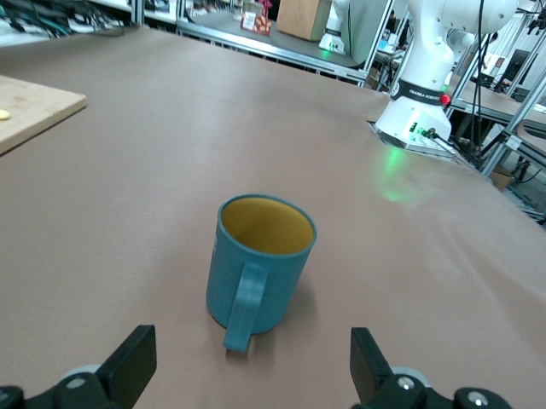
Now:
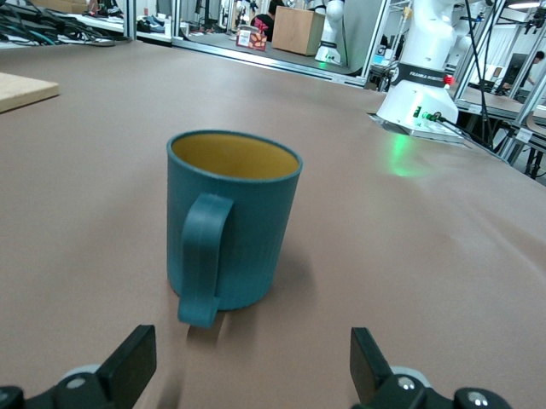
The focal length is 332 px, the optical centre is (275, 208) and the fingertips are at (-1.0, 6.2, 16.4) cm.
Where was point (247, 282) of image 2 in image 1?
[270, 316]
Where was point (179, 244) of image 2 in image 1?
[227, 295]
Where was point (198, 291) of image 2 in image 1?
[240, 330]
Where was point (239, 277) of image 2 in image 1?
[265, 313]
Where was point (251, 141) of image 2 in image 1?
[277, 205]
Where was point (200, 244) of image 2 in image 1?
[247, 304]
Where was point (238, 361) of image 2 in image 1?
[263, 375]
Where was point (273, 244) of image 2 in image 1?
[290, 290]
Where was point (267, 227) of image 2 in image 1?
[288, 281]
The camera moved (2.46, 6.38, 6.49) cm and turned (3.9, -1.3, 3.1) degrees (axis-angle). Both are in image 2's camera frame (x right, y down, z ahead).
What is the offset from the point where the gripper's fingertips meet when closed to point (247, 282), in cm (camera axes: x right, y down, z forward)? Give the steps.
Match in image 1: (270, 316)
Lens distortion: small
With the camera's turn undone = (270, 316) rotated by (-3.9, 1.3, -3.1) degrees = (284, 342)
Parallax in y = 342 - 282 = 60 px
Pixels from centre = 342 - 208 = 134 px
Depth = (focal length × move down - pixels from centre × move ahead) / parallax = (332 × 6.38 - 134 × 6.49) / 60 = (2118.16 - 869.66) / 60 = 1248.5 / 60 = 20.8 cm
Right of the camera = (x - centre x) × depth / focal length = (247 - 275) × 20.8 / 332 = -1.8 cm
Down from the camera = (y - centre y) × depth / focal length = (282 - 208) × 20.8 / 332 = 4.6 cm
Offset = (right, down, depth) - fingertips = (-1.8, 4.6, 20.8) - (-1.0, 6.2, 16.4) = (-0.8, -1.6, 4.4) cm
If I closed now, would that point be between the fingertips? no
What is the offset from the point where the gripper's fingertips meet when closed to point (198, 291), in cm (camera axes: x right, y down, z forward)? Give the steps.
Match in image 1: (240, 330)
Lens distortion: small
With the camera's turn undone = (240, 330) rotated by (-3.9, 1.3, -3.1) degrees = (254, 358)
Parallax in y = 358 - 291 = 67 px
Pixels from centre = 358 - 208 = 150 px
Depth = (focal length × move down - pixels from centre × move ahead) / parallax = (332 × 6.38 - 150 × 6.49) / 67 = (2118.16 - 973.5) / 67 = 1144.66 / 67 = 17.1 cm
Right of the camera = (x - centre x) × depth / focal length = (198 - 275) × 17.1 / 332 = -4.0 cm
Down from the camera = (y - centre y) × depth / focal length = (291 - 208) × 17.1 / 332 = 4.3 cm
Offset = (right, down, depth) - fingertips = (-4.0, 4.3, 17.1) - (-1.0, 6.2, 16.4) = (-3.0, -1.9, 0.7) cm
If I closed now, would that point be between the fingertips? no
